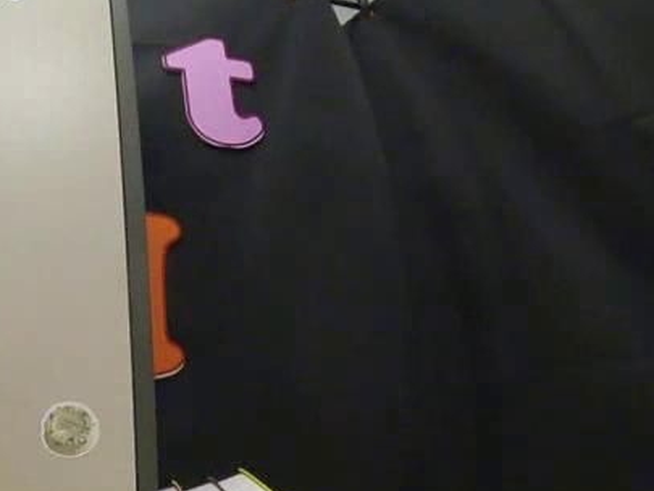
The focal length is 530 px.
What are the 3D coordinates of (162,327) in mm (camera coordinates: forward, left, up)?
(785, 262, -149)

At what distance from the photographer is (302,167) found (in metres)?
0.966

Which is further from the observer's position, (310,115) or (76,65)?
(310,115)

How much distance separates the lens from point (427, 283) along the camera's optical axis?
0.981 m

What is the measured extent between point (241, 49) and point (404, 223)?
1.655 feet

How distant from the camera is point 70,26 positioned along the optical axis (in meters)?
0.382

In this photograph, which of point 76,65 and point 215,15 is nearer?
point 76,65

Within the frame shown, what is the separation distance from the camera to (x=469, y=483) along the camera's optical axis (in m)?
0.839

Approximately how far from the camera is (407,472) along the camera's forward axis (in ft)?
2.982

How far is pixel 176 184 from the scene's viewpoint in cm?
85.1

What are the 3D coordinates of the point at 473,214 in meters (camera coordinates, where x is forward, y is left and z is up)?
(0.914, -0.273, 0.068)

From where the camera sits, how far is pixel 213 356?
0.814 meters

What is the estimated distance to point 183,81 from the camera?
2.975ft

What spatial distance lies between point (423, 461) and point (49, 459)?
0.783 metres

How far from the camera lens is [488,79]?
0.872 m

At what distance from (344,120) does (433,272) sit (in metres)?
0.373

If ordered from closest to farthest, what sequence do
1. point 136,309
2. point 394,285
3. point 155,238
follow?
point 136,309 → point 155,238 → point 394,285

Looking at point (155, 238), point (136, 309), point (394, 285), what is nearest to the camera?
point (136, 309)

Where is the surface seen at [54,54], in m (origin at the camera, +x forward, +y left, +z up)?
(0.368, 0.210, 0.194)

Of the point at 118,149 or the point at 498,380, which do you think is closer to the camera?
the point at 118,149

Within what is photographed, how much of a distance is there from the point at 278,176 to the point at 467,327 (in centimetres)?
45.6

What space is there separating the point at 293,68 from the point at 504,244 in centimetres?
56.5

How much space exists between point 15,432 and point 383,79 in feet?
3.413
